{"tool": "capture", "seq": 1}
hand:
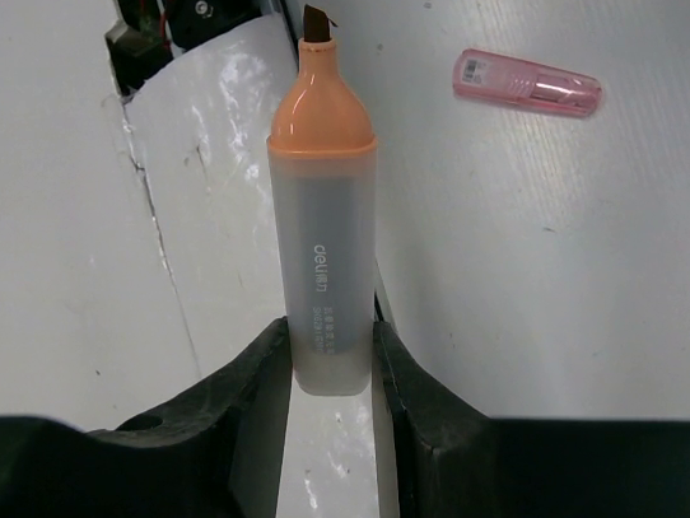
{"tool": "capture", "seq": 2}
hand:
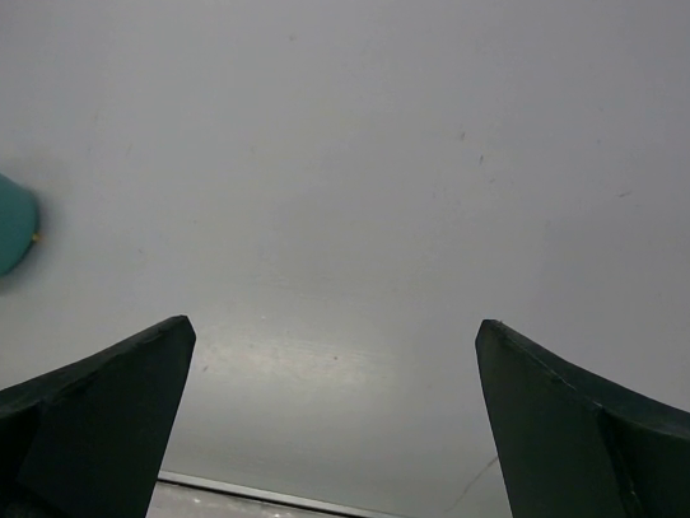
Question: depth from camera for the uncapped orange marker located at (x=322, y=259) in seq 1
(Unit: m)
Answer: About 0.118 m.

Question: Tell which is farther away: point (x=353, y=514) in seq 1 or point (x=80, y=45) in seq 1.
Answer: Point (x=80, y=45) in seq 1.

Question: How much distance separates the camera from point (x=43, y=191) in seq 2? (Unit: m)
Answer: About 0.683 m.

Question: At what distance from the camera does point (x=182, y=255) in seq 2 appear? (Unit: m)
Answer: About 0.597 m.

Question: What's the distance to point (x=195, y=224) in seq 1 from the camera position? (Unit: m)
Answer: About 0.374 m.

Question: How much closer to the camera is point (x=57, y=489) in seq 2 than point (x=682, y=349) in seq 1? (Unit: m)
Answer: 0.193 m.

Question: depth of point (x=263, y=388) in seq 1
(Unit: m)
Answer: About 0.095 m.

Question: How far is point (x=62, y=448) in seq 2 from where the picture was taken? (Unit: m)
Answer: About 0.086 m.

